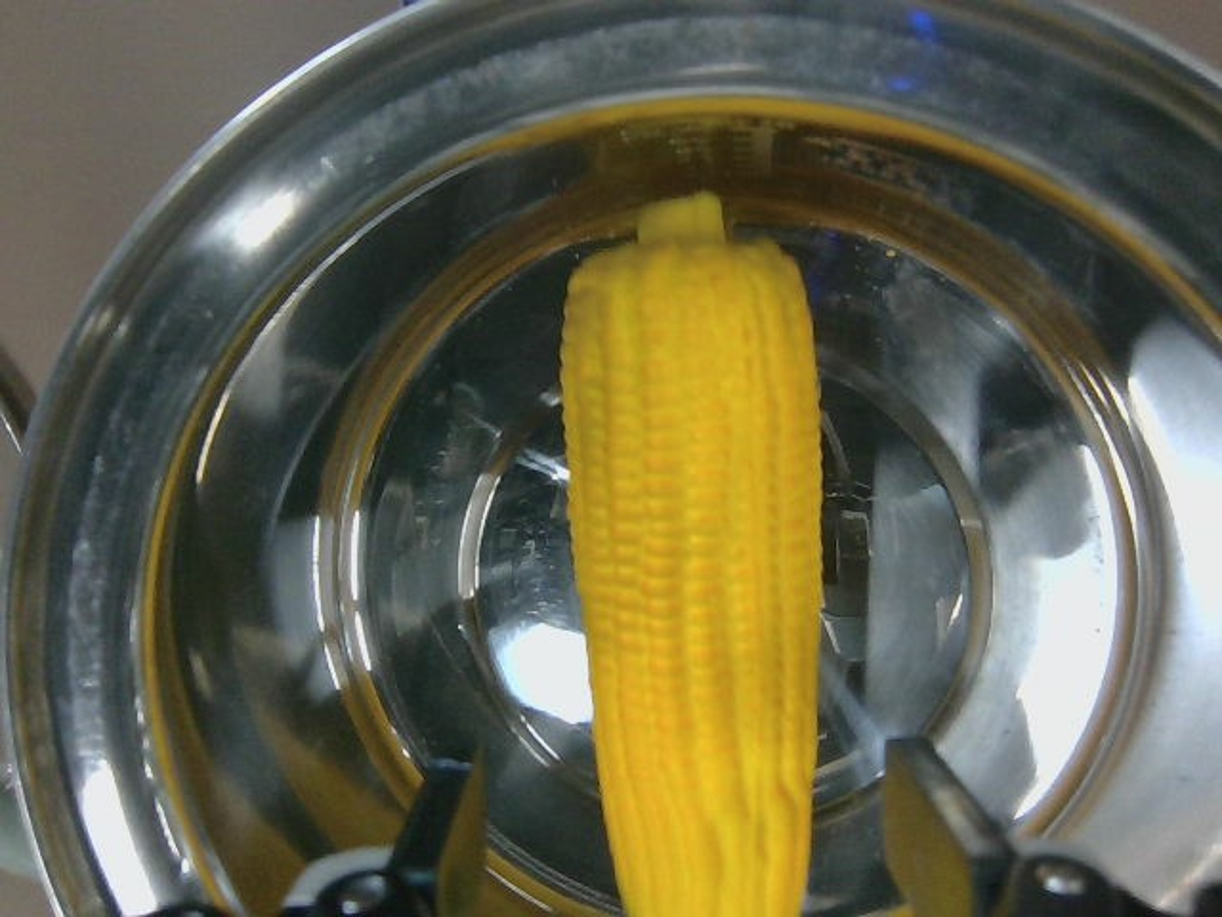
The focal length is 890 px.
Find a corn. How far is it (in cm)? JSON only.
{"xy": [690, 383], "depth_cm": 16.5}
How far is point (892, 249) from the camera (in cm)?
18.1
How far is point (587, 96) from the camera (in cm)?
13.0
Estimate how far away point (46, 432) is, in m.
0.14
